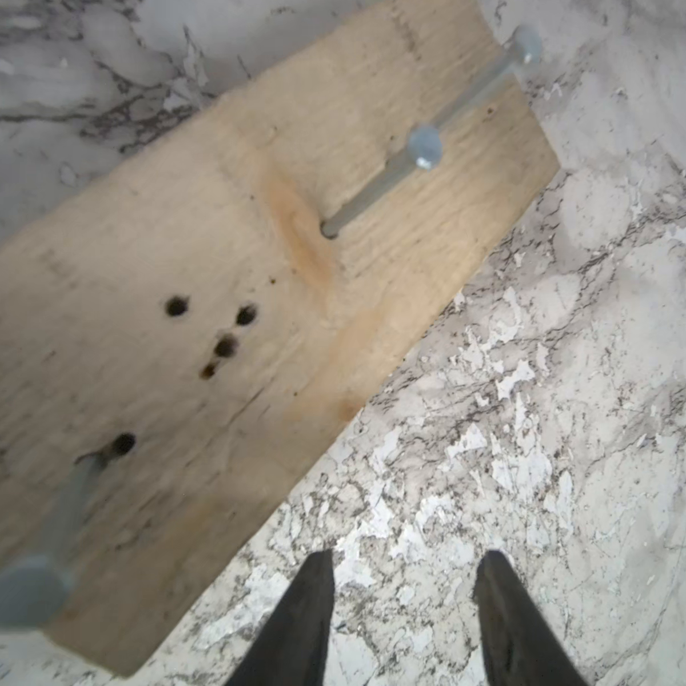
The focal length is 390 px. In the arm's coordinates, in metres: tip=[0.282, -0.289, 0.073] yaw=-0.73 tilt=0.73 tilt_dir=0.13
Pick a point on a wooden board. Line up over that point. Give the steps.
Wooden board: at (40, 358)
Where the gripper would land: (318, 499)
Gap right in the image ~ -0.073 m
Gap up in the image ~ 0.047 m
Image right, in the arm's axes = (cos(yaw), sin(yaw)) = (cos(-0.73), sin(-0.73)) = (0.745, -0.667)
Image up, in the arm's axes = (-sin(yaw), cos(yaw)) = (0.667, 0.745)
Move = gap right * image right + gap up * image up = -0.073 * (0.745, -0.667) + 0.047 * (0.667, 0.745) = (-0.023, 0.084) m
Target = tip + move = (0.282, -0.289) + (-0.023, 0.084) = (0.259, -0.205) m
Distance to move = sqrt((-0.023)**2 + 0.084**2) = 0.087 m
Lined up already (within 0.02 m)? 0.087 >= 0.02, so no
